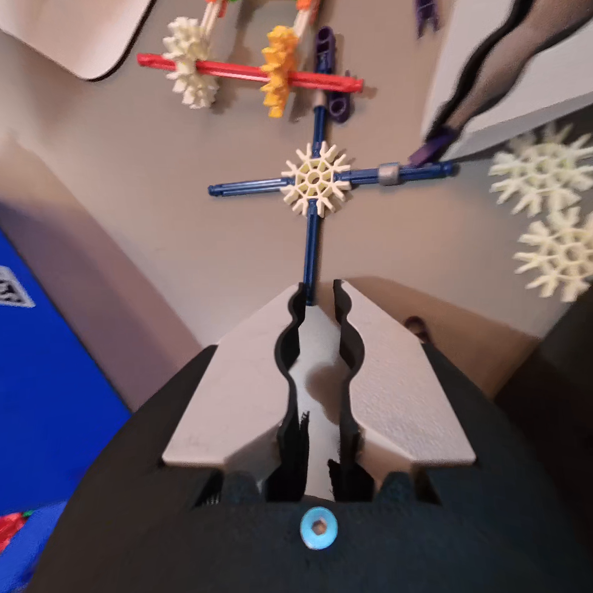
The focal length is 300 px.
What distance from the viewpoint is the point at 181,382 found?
8.3cm

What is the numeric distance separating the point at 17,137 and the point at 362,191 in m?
0.284

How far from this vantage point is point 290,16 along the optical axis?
0.610ft

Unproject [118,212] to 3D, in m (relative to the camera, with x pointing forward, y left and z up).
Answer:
(0.219, 0.116, 0.054)

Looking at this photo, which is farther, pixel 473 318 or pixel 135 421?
pixel 473 318

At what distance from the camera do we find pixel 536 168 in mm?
124

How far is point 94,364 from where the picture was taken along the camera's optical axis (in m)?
0.207

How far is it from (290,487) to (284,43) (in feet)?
0.709

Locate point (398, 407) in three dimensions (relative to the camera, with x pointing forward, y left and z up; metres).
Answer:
(0.070, -0.025, -0.027)

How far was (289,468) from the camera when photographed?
5.92 inches

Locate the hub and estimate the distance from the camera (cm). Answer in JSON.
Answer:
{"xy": [325, 179], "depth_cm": 16.2}

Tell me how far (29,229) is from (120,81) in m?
0.127

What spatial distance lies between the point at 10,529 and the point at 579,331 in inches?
12.98

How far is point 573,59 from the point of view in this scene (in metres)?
0.086

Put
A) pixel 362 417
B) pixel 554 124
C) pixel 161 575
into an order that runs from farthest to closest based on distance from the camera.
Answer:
1. pixel 554 124
2. pixel 362 417
3. pixel 161 575

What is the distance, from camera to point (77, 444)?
0.497ft

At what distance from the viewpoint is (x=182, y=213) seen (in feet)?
0.653

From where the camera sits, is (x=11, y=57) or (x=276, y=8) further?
(x=11, y=57)
